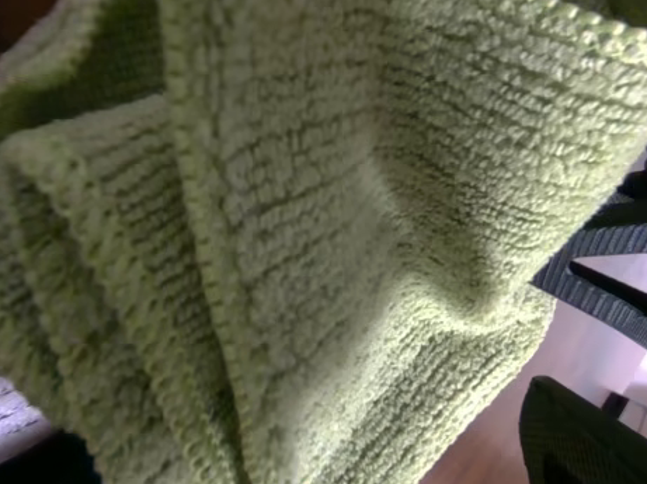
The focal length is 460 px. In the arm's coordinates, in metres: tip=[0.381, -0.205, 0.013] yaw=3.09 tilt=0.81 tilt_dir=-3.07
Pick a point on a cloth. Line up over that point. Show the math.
Cloth: at (199, 213)
Spot straight below the gripper: (262, 345)
Gap right in the picture ≈ -0.031 m
Gap up in the picture ≈ 0.049 m
Picture right, in the arm's axes = (cos(yaw), sin(yaw)) = (cos(3.09), sin(3.09)) = (-0.999, 0.052)
Picture up, in the arm's axes = (-sin(yaw), cos(yaw)) = (-0.052, -0.999)
Move = gap right · picture right + gap up · picture up = -0.031 · (-0.999, 0.052) + 0.049 · (-0.052, -0.999) = (0.028, -0.051) m
New position = tip + move = (0.381, -0.205) + (0.028, -0.051) = (0.409, -0.256) m
Length of the move = √(0.028² + (-0.051)²) = 0.058 m
Lined up already (within 0.02 m)? 0.058 ≥ 0.02, so no
